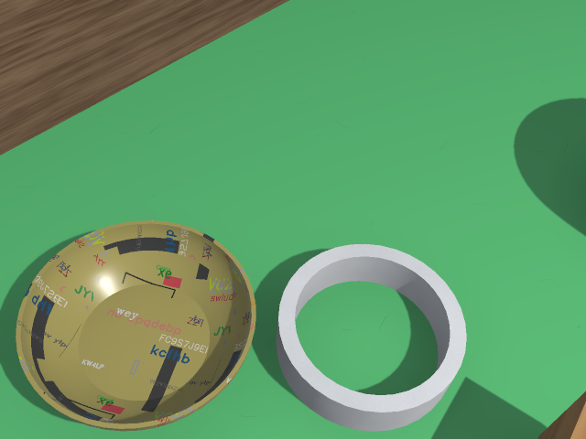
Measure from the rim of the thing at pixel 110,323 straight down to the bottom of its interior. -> 0.026 m.
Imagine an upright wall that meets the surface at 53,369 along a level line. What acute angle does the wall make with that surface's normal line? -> 44°.
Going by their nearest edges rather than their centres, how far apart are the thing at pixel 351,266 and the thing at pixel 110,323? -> 0.011 m.
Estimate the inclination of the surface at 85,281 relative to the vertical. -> 47°.
